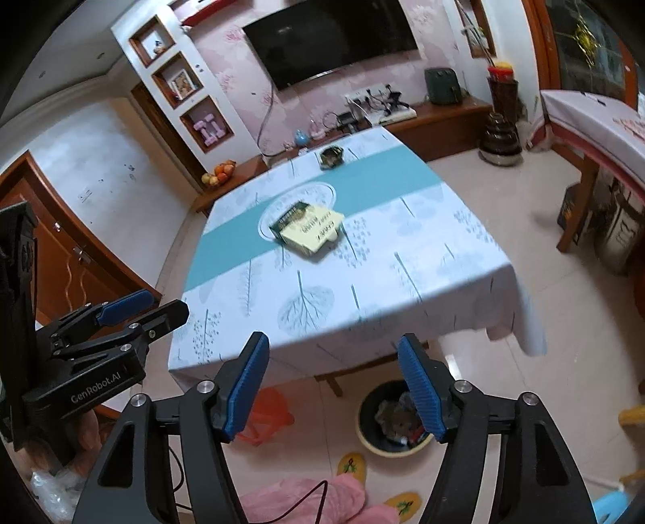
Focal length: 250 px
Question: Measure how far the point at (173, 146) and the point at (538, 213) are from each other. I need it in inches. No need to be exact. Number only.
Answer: 162

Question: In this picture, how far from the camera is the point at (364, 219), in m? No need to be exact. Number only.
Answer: 0.50

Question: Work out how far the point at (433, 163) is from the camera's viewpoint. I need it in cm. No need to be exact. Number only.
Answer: 172

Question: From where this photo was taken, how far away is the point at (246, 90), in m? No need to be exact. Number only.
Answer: 1.49

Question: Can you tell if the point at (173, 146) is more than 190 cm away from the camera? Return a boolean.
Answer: True

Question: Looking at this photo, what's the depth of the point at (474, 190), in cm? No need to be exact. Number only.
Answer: 141

